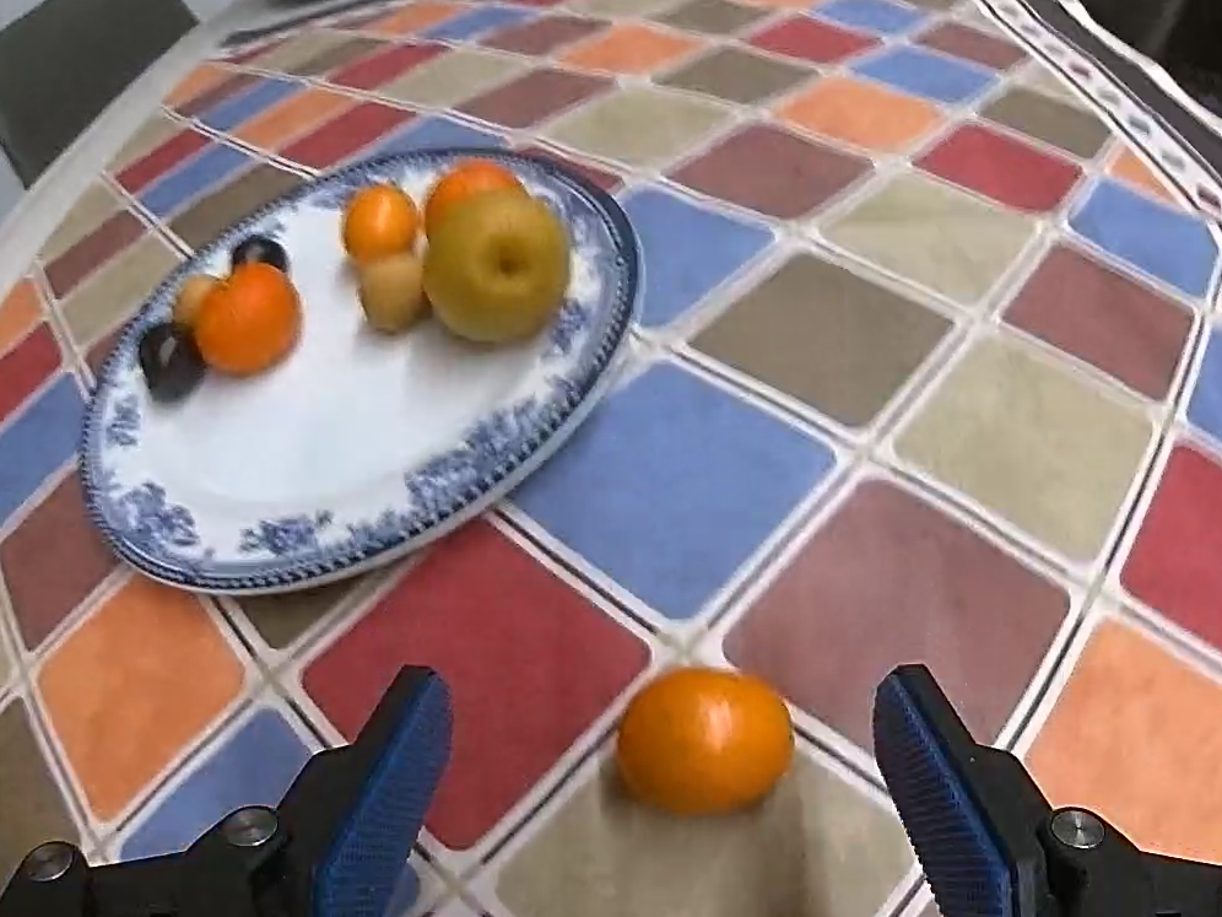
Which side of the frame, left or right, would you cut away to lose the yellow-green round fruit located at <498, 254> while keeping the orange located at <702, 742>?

left

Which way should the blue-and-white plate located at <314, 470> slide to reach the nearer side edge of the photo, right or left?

left

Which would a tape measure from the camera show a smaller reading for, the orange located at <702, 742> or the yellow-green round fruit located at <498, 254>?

the orange

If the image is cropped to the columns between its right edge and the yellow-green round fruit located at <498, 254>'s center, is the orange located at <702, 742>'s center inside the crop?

yes

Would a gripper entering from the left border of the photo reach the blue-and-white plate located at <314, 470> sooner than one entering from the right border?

yes

